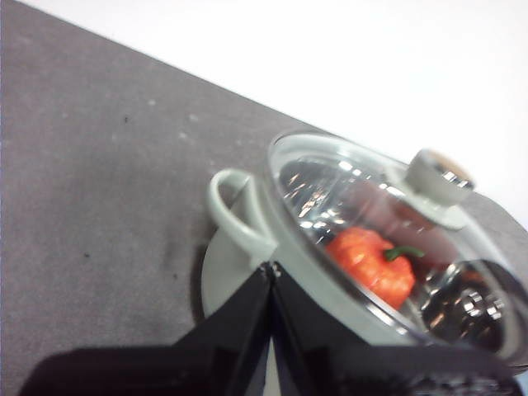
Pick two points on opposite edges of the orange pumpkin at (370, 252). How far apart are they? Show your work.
Actual size ≈ 7.4 cm
Opposite edges: (343, 231), (413, 286)
Size in the image = √((413 − 343)² + (286 − 231)²) = 89 px
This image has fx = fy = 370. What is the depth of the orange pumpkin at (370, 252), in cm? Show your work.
Distance from the camera = focal length × actual size ÷ size in the image = 370 × 7.4 ÷ 89 = 30.8 cm
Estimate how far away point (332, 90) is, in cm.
82.4
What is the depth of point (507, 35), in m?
0.793
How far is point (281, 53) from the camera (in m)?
0.756
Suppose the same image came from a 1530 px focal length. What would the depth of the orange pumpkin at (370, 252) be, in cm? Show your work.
Distance from the camera = focal length × actual size ÷ size in the image = 1530 × 7.4 ÷ 89 = 127.2 cm
